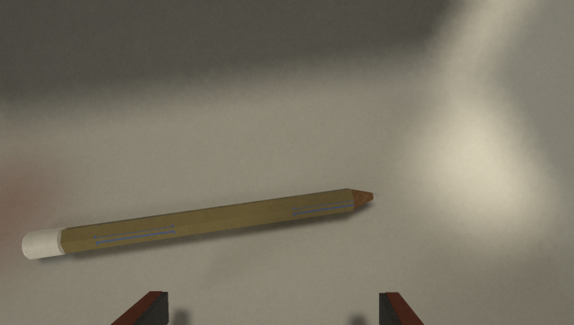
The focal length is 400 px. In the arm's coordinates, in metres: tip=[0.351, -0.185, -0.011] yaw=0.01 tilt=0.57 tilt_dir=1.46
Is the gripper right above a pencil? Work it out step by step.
Pencil: at (191, 222)
Going straight down, the gripper lands at: (272, 315)
Offset right in the picture: about -0.032 m
Offset up in the picture: about 0.030 m
Picture right, in the arm's axes = (cos(yaw), sin(yaw)) = (cos(0.01), sin(0.01)) = (1.000, 0.010)
Picture up, in the arm's axes = (-sin(yaw), cos(yaw)) = (-0.010, 1.000)
Move = offset right * picture right + offset up * picture up = -0.032 * (1.000, 0.010) + 0.030 * (-0.010, 1.000) = (-0.032, 0.030) m
Target = tip + move = (0.351, -0.185) + (-0.032, 0.030) = (0.319, -0.155) m
Distance to move = sqrt((-0.032)^2 + 0.030^2) = 0.044 m
Lined up (within 0.02 m)? 0.044 >= 0.02, so no
